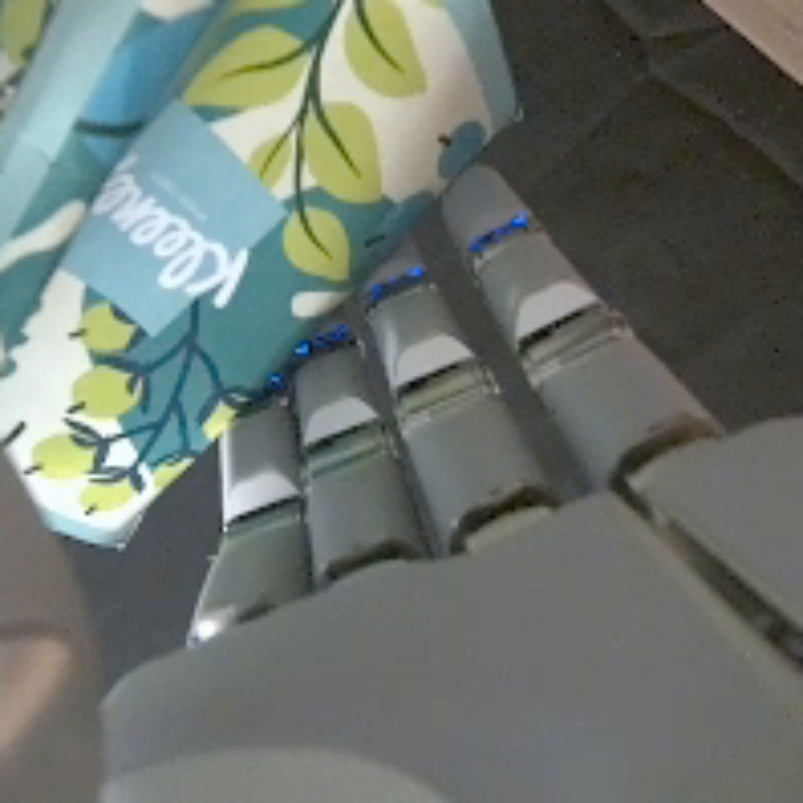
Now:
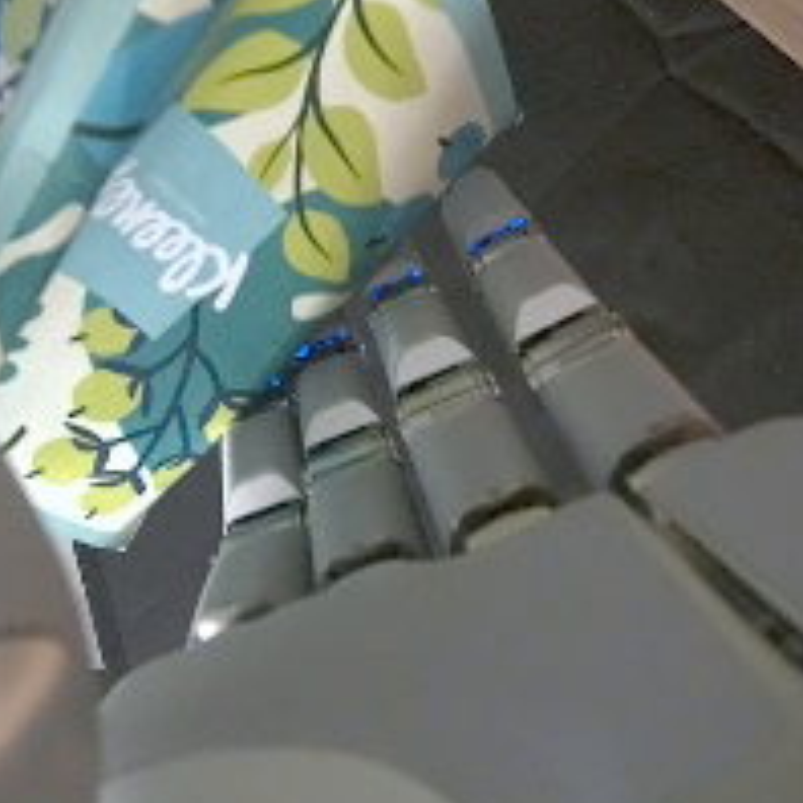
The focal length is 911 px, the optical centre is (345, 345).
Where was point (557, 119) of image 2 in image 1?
[545, 120]
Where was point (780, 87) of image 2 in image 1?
[762, 90]
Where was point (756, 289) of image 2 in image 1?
[735, 294]
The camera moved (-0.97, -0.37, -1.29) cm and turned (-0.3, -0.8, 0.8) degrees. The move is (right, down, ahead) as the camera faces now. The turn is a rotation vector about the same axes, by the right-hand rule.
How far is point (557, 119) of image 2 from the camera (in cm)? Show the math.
Same point in image 1: (545, 120)
Lens distortion: small, but non-square pixels can throw off triangulation
Estimated depth ≈ 80.1 cm
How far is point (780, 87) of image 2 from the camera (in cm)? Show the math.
Same point in image 1: (762, 90)
Lens distortion: small, but non-square pixels can throw off triangulation
Estimated depth ≈ 68.9 cm
